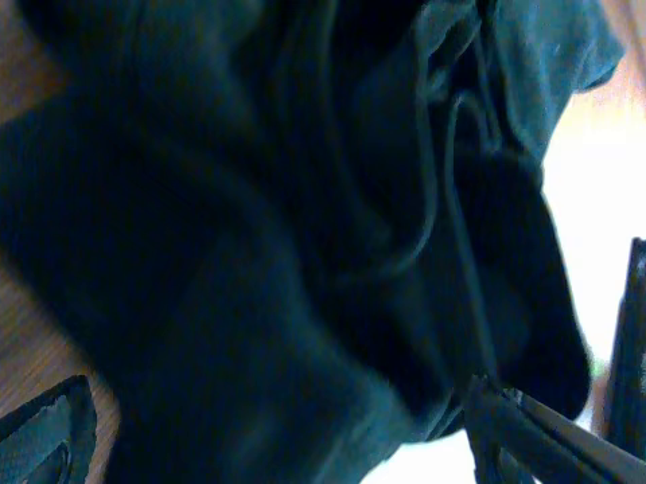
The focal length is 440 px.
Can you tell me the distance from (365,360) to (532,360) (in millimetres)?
73

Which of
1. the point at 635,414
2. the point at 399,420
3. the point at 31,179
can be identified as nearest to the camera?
the point at 31,179

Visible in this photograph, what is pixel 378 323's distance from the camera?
13.4 cm

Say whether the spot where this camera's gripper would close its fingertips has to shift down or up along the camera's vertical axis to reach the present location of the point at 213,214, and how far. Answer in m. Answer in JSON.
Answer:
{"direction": "up", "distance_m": 0.042}

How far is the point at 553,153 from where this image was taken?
1.282ft

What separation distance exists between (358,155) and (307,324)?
0.051m

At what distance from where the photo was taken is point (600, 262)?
0.453 meters

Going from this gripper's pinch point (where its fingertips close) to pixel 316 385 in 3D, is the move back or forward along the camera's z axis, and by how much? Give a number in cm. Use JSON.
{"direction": "forward", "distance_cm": 2.8}

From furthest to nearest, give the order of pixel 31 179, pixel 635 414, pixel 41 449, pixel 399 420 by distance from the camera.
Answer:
pixel 635 414, pixel 399 420, pixel 31 179, pixel 41 449

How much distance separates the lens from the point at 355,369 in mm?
127

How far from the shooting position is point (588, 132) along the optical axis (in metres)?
0.472

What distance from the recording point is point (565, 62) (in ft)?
0.808

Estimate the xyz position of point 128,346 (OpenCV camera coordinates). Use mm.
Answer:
(-55, 30, 119)

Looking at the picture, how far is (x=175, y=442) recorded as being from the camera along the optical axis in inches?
4.64

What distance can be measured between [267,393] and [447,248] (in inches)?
2.67

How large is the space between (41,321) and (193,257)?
0.043 meters

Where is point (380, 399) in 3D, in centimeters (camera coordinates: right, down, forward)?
(1.7, 4.6, 13.0)

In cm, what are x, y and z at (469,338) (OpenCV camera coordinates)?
(4.4, 2.9, 13.8)

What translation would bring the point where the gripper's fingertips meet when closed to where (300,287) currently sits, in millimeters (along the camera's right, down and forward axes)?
(3, -21, 31)

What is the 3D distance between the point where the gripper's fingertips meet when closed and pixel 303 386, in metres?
0.029

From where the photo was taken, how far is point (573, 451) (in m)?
0.066

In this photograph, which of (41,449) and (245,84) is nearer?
(41,449)

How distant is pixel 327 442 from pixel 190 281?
60 mm

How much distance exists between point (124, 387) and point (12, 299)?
3.8 cm

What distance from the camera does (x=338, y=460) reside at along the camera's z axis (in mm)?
127

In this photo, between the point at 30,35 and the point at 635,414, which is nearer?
the point at 30,35

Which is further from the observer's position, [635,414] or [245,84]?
[635,414]
